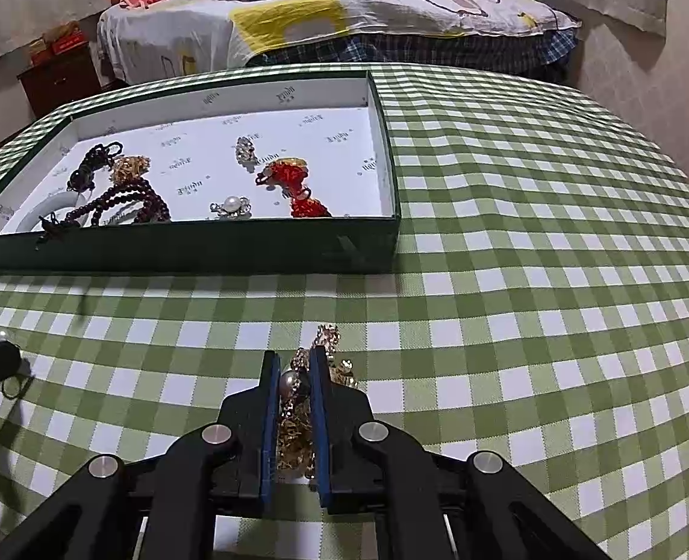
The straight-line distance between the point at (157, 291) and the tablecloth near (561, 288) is 21 cm.
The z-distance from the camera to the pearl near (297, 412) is 11 cm.
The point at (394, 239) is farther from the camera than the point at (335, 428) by 8 cm.
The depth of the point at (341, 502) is 7 cm.
